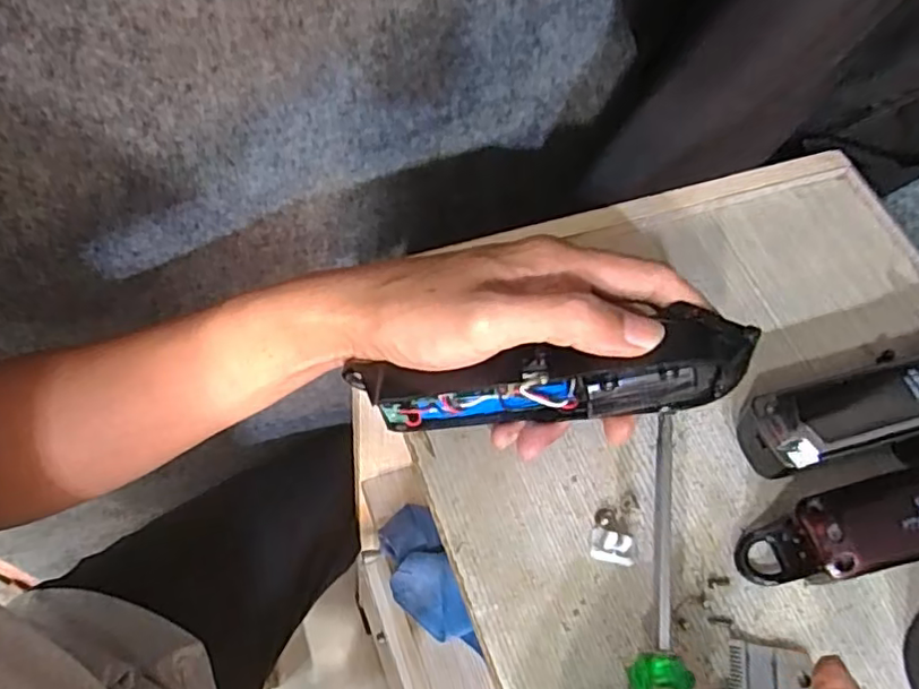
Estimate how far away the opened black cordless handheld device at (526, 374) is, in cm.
30.0
